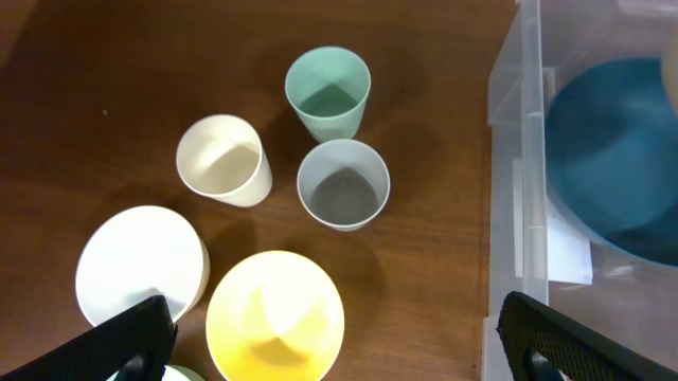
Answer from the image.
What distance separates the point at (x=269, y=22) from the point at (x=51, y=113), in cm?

29.7

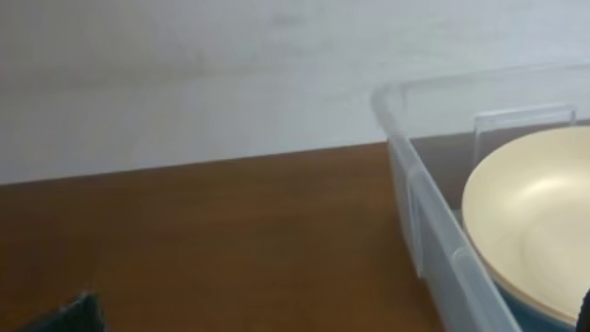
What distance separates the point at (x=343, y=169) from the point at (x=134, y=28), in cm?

29.8

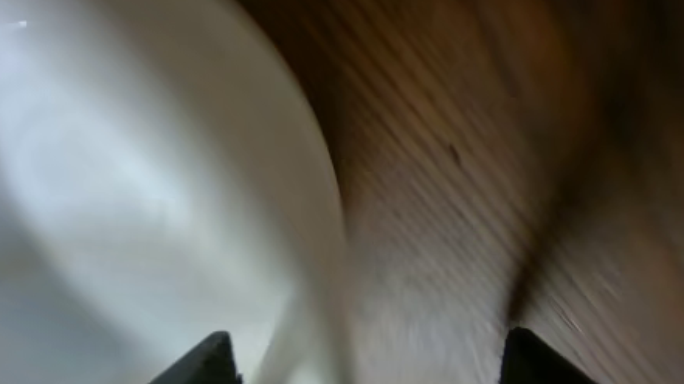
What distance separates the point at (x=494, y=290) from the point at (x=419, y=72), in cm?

4.8

